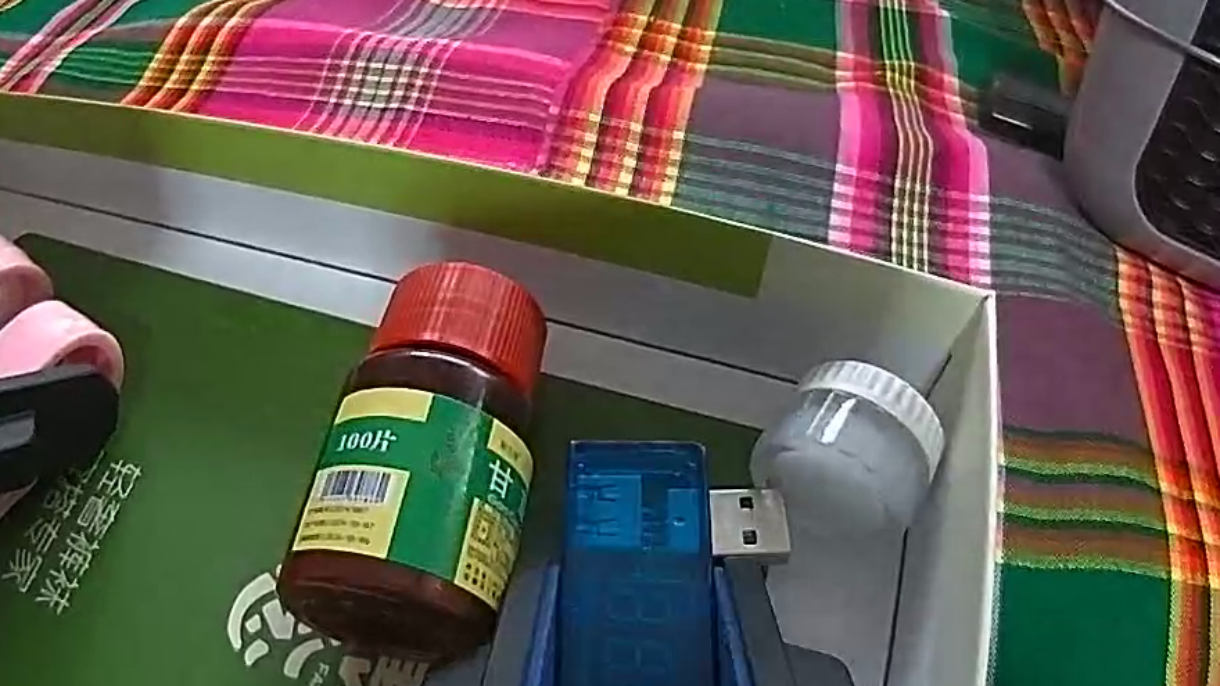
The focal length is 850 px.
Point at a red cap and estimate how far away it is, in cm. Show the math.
Pixel: (459, 306)
Edge pixels: (390, 298), (543, 342)
Apparent size = √((543 - 390)² + (342 - 298)²) = 159 px
Actual size ≈ 2.5 cm
Distance from the camera = focal length · actual size / apparent size = 850 · 2.5 / 159 = 13.4 cm
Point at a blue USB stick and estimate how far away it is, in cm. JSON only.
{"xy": [635, 618], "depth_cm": 11.2}
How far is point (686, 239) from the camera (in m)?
0.138
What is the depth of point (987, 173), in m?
0.196
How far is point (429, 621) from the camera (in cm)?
10.6
